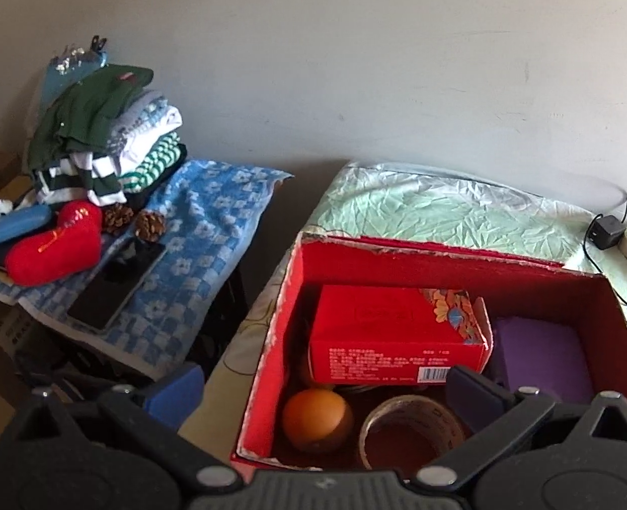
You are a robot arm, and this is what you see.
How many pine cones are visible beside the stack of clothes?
Two pine cones
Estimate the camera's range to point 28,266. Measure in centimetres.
40.1
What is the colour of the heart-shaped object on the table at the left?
The heart-shaped object is red.
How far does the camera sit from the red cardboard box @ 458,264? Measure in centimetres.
29.4
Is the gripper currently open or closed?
The gripper is open.
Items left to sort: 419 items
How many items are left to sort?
There are 419 items left to sort.
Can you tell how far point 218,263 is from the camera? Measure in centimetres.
48.9
